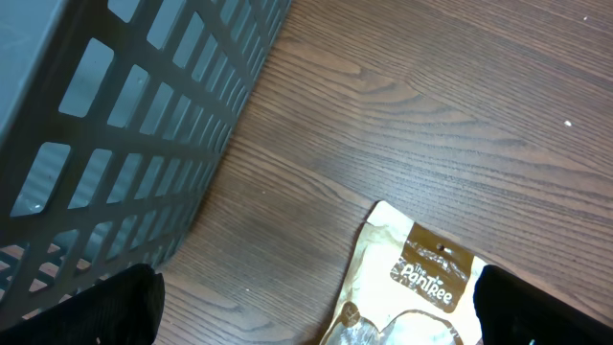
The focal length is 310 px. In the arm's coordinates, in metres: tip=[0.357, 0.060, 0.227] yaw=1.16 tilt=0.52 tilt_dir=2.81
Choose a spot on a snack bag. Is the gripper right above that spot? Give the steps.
Snack bag: at (405, 298)
Going straight down, the gripper lands at: (317, 218)
Error right in the image ≈ 0.087 m
Error up in the image ≈ -0.074 m
Image right, in the arm's axes = (cos(yaw), sin(yaw)) = (cos(1.16), sin(1.16)) = (0.399, 0.917)
Image up, in the arm's axes = (-sin(yaw), cos(yaw)) = (-0.917, 0.399)
Move = error right × image right + error up × image up = 0.087 × (0.399, 0.917) + (-0.074) × (-0.917, 0.399) = (0.103, 0.050) m
New position = tip + move = (0.357, 0.060) + (0.103, 0.050) = (0.460, 0.110) m
Distance to move = √(0.103² + 0.050²) = 0.114 m
Lined up (within 0.02 m)? 0.114 ≥ 0.02, so no
